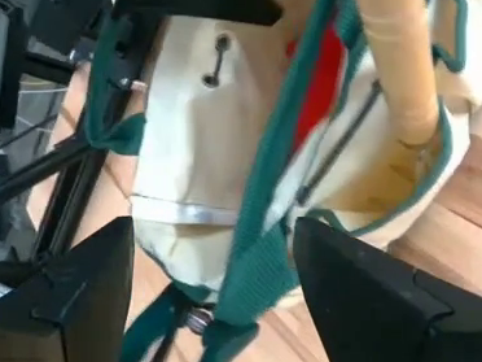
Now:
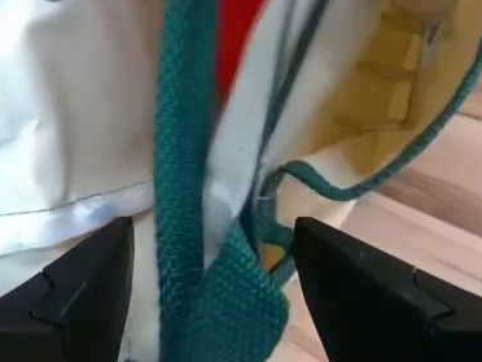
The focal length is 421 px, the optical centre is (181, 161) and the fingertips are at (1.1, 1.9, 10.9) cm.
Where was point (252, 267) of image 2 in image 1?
[285, 246]
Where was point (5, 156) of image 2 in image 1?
[161, 165]
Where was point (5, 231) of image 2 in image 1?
[149, 207]
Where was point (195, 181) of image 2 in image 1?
[264, 201]
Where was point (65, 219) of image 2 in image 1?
[182, 211]
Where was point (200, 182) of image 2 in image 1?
[267, 203]
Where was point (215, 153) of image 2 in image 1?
[278, 189]
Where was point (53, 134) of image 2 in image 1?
[190, 162]
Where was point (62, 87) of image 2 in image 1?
[201, 136]
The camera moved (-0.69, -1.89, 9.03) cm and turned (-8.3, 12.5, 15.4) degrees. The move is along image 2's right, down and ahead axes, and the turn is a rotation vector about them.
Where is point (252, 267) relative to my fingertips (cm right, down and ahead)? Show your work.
Same point in image 1: (285, 246)
Lens distortion: small
Without the rotation = (285, 246) rotated by (8.3, -12.5, -15.4) degrees = (201, 166)
Disparity in y = 166 - 267 = -101 px
Pixels from centre = 166 - 161 = 5 px
Depth = (focal length * move down - pixels from centre * move ahead) / disparity = (421 * (-1.89) - 5 * 9.03) / (-101) = (-795.69 - 45.15) / (-101) = -840.84 / (-101) = 8.3 cm
Right of the camera = (x - centre x) * depth / focal length = (252 - 181) * 8.3 / 421 = 1.4 cm
Down from the camera = (y - centre y) * depth / focal length = (267 - 161) * 8.3 / 421 = 2.1 cm
Offset = (right, down, depth) - fingertips = (1.4, 2.1, 8.3) - (1.1, 1.9, 10.9) = (0.3, 0.2, -2.6) cm
Is that point where the fingertips would close? maybe
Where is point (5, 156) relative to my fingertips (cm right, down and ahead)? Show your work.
Same point in image 1: (161, 165)
Lens distortion: small
Without the rotation = (161, 165) rotated by (8.3, -12.5, -15.4) degrees = (60, 121)
Disparity in x = 60 - 5 = 55 px
Pixels from centre = 60 - 181 = -121 px
Depth = (focal length * move right - pixels from centre * move ahead) / disparity = (421 * (-0.69) - (-121) * 9.03) / 55 = (-290.49 - (-1092.63)) / 55 = 802.14 / 55 = 14.6 cm
Right of the camera = (x - centre x) * depth / focal length = (5 - 181) * 14.6 / 421 = -6.1 cm
Down from the camera = (y - centre y) * depth / focal length = (156 - 161) * 14.6 / 421 = -0.2 cm
Offset = (right, down, depth) - fingertips = (-6.1, -0.2, 14.6) - (1.1, 1.9, 10.9) = (-7.2, -2.1, 3.7) cm
Is that point where the fingertips would close? no
